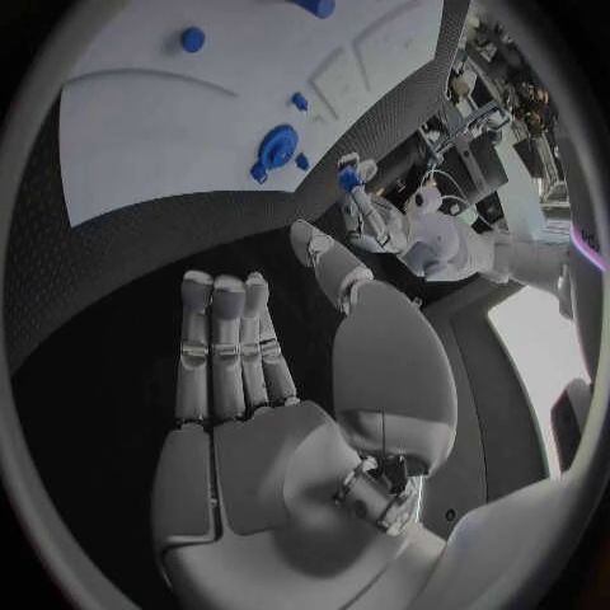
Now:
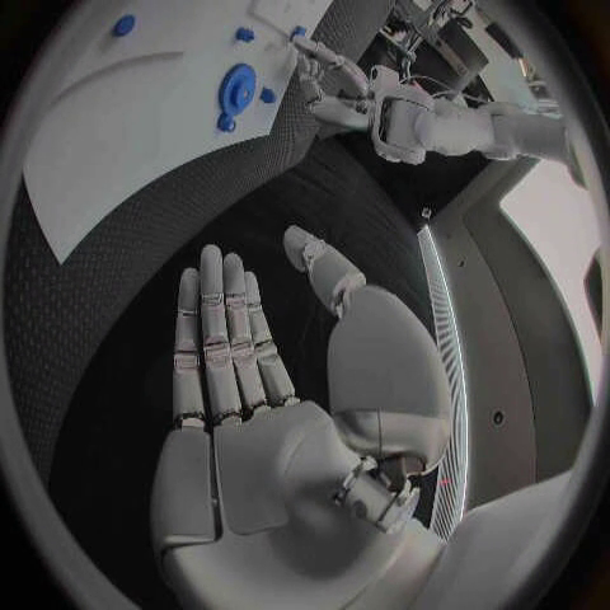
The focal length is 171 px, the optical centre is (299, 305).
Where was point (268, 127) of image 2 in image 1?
[294, 187]
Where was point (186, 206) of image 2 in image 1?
[200, 227]
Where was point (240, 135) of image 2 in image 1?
[268, 186]
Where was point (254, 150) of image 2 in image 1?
[275, 202]
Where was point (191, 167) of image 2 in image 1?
[216, 196]
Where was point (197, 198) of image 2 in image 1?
[212, 224]
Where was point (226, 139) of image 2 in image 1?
[255, 185]
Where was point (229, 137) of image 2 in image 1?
[257, 185]
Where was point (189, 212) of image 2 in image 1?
[202, 233]
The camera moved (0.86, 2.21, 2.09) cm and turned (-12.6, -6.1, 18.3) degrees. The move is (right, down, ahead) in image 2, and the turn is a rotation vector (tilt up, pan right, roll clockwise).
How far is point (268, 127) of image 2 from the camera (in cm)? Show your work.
Match in image 1: (294, 187)
Lens distortion: too large to triangulate
Depth ~ 27.7 cm
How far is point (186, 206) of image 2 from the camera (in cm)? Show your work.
Match in image 1: (200, 227)
Lens distortion: too large to triangulate
Depth ~ 21.7 cm
